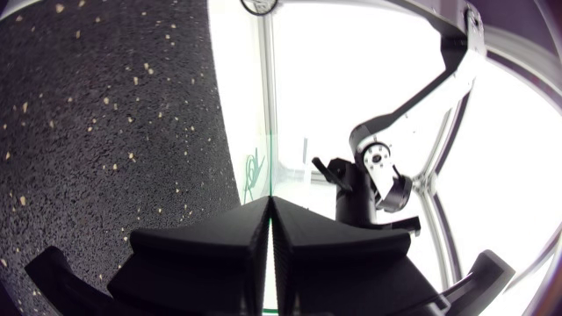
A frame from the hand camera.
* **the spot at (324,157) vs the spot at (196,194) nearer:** the spot at (196,194)
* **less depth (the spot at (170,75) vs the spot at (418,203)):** the spot at (170,75)
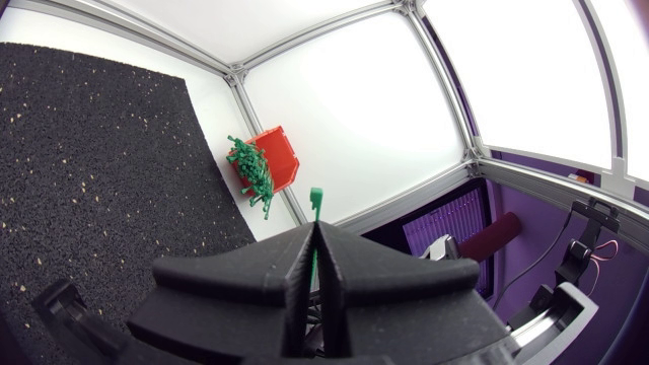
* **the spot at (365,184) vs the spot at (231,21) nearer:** the spot at (231,21)
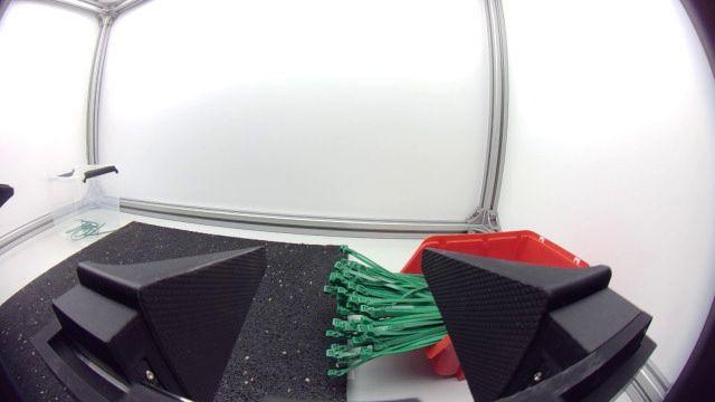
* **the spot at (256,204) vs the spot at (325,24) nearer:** the spot at (325,24)
